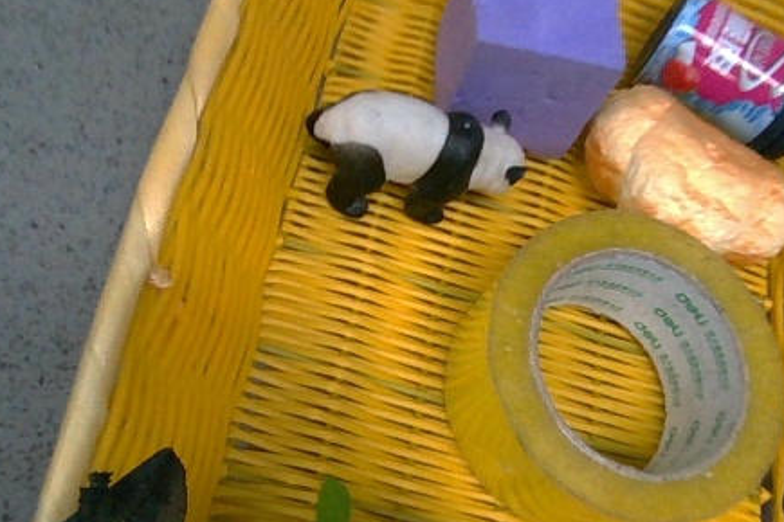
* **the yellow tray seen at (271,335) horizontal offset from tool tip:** Left 6.0 cm
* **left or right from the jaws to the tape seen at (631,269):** Right
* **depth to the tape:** 26.2 cm
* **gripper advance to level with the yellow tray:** 14.7 cm
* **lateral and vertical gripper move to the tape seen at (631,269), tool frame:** Right 7.0 cm, down 3.9 cm
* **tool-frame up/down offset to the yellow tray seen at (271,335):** Down 5.9 cm
